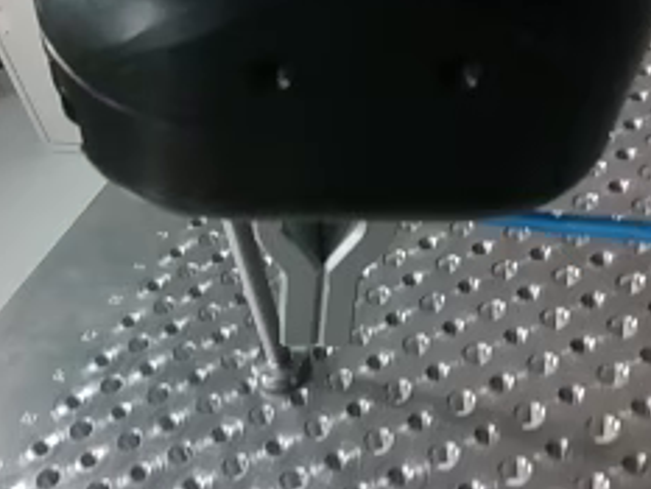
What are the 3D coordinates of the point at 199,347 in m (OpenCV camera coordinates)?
(-0.045, 0.037, 0.303)

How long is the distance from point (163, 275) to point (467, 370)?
13.1cm

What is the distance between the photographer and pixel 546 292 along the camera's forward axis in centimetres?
29.5

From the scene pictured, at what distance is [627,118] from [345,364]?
165 millimetres

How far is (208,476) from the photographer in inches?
10.24

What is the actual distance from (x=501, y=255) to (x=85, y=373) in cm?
15.7

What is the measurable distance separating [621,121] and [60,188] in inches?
59.88

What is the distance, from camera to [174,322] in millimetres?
317

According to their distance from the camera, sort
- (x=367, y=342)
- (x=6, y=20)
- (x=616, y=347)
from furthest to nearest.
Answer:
(x=6, y=20), (x=367, y=342), (x=616, y=347)

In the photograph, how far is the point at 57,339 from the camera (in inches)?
12.63

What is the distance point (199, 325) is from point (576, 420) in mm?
135

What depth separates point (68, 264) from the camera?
0.357m

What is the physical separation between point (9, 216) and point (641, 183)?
5.085 feet

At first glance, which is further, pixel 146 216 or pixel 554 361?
pixel 146 216

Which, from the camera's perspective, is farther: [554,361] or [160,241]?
[160,241]

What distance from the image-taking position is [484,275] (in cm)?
30.6

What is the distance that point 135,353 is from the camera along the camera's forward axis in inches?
12.11

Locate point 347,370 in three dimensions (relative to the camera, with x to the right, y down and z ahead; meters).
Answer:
(0.007, 0.042, 0.284)

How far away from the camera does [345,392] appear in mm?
276

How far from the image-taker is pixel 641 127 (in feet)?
1.165

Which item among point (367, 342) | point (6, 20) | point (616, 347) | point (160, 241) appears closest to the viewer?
point (616, 347)

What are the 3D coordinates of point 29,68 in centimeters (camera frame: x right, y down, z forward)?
(-59.7, -35.6, 168.5)

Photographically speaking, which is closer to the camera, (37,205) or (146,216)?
(146,216)
